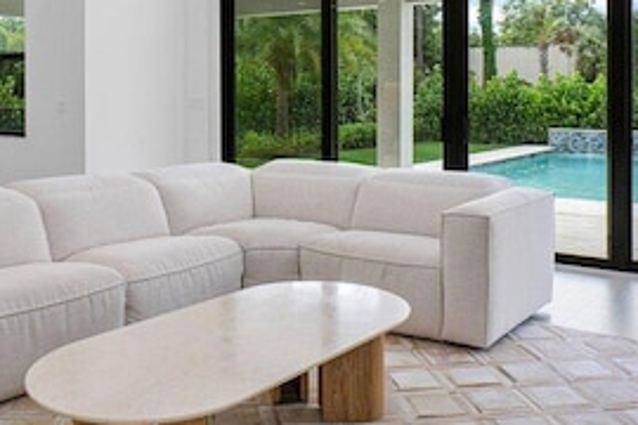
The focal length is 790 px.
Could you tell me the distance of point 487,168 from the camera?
217 inches

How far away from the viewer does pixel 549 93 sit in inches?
203

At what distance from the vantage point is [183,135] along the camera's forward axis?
6.79 metres

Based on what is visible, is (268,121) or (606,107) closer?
(606,107)

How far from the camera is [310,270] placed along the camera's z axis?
4.03m

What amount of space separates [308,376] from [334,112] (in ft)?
11.0

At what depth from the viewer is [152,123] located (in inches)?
254

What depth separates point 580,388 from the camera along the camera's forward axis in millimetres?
3182

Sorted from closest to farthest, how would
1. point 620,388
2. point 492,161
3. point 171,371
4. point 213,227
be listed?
point 171,371
point 620,388
point 213,227
point 492,161

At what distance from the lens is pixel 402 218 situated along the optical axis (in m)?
4.27

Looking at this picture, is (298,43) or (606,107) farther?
(298,43)

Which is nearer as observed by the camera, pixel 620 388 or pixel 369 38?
pixel 620 388

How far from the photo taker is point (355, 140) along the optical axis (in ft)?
20.3

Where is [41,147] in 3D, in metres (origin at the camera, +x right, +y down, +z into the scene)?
(-2.22, -0.52, 6.16)

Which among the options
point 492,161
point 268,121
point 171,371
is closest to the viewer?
point 171,371

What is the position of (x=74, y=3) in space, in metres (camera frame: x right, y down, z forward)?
(-1.87, -1.60, 5.78)

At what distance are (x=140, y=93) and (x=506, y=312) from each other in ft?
12.2

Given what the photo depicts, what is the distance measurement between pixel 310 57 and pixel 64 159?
2.10m

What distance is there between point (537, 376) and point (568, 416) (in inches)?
15.1

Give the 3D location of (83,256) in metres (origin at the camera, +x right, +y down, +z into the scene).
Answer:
(-1.07, 0.19, 3.59)

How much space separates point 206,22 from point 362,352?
4415mm

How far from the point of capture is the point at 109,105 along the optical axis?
236 inches

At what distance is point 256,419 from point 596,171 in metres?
3.13
